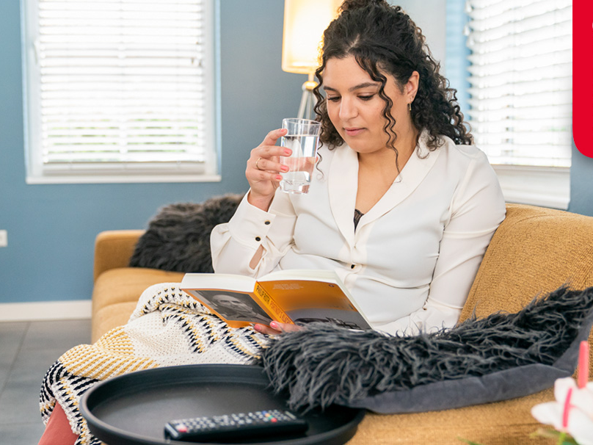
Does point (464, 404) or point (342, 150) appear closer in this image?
point (464, 404)

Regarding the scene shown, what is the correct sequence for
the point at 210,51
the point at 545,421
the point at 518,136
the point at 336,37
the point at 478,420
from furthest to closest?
the point at 210,51 → the point at 518,136 → the point at 336,37 → the point at 478,420 → the point at 545,421

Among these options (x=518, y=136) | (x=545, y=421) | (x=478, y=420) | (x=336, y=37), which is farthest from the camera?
(x=518, y=136)

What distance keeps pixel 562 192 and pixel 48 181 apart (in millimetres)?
2713

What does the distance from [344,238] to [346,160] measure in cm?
22

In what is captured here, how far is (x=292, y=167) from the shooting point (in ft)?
4.54

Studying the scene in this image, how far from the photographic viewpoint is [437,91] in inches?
66.0

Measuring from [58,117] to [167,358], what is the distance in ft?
9.51

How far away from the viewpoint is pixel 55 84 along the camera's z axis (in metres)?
3.76

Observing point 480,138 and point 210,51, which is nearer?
point 480,138

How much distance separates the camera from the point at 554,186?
2.20 m

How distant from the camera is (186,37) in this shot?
389 centimetres

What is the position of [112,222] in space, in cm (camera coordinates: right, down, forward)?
(-105, 0, 382)

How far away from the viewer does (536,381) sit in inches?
38.0

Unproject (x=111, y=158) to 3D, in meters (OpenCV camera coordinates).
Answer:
(-1.06, -0.37, 3.85)

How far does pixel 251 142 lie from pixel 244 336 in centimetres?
272

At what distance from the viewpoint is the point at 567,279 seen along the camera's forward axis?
1.24m

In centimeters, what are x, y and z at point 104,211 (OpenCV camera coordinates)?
(-109, -6, 381)

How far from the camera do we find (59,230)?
3.76m

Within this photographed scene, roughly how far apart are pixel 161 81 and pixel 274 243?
245 centimetres

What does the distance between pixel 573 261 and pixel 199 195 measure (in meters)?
2.89

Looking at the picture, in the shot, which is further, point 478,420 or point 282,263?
point 282,263

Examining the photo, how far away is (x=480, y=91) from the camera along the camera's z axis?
9.24 feet
